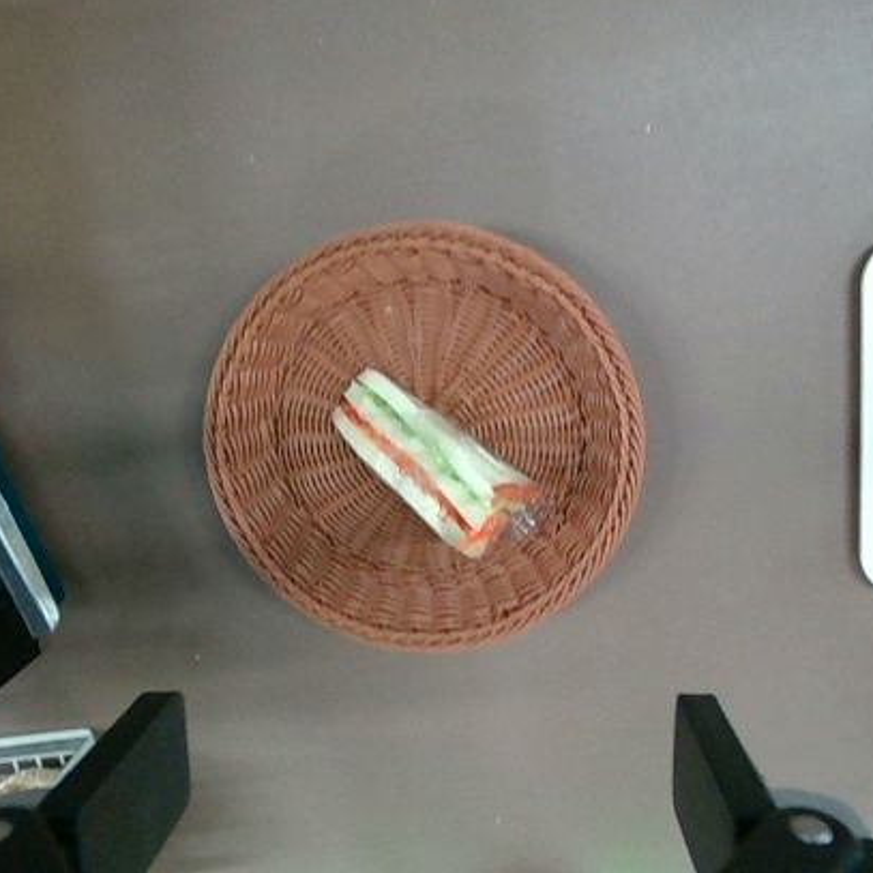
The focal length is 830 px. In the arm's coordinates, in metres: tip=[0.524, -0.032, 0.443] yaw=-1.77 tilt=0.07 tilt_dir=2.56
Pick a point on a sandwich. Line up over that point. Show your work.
Sandwich: at (438, 457)
Spot straight below the gripper: (492, 376)
Gap right in the image: about -0.032 m
Gap up in the image: about -0.038 m
Image right, in the arm's axes = (cos(yaw), sin(yaw)) = (cos(-1.77), sin(-1.77)) = (-0.198, -0.980)
Image up, in the arm's axes = (-sin(yaw), cos(yaw)) = (0.980, -0.198)
Move = gap right * image right + gap up * image up = -0.032 * (-0.198, -0.980) + (-0.038) * (0.980, -0.198) = (-0.031, 0.039) m
Goal = tip + move = (0.524, -0.032) + (-0.031, 0.039) = (0.493, 0.007) m
Distance to move = sqrt((-0.031)^2 + 0.039^2) = 0.050 m
Lined up already (within 0.02 m)? 0.050 >= 0.02, so no
